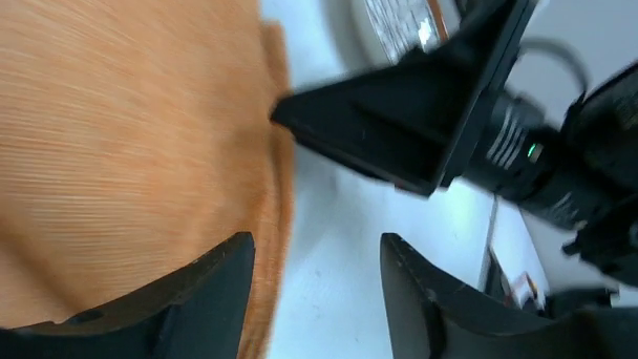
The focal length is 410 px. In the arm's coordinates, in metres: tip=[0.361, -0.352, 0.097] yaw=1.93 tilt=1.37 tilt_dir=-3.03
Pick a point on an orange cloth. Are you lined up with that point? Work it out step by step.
Orange cloth: pixel (143, 67)
Where the gripper would land, going straight down: (203, 267)
Error right in the image ≈ -0.045 m
Error up in the image ≈ 0.088 m
Image right, in the arm's axes = (cos(yaw), sin(yaw)) = (cos(1.93), sin(1.93)) = (-0.352, 0.936)
Image up, in the arm's axes = (-sin(yaw), cos(yaw)) = (-0.936, -0.352)
Move = error right × image right + error up × image up = -0.045 × (-0.352, 0.936) + 0.088 × (-0.936, -0.352) = (-0.067, -0.073) m
Goal = tip + move = (0.361, -0.352) + (-0.067, -0.073) = (0.294, -0.425) m
Distance to move = √((-0.067)² + (-0.073)²) = 0.099 m
Lined up (within 0.02 m)? 0.099 ≥ 0.02, so no
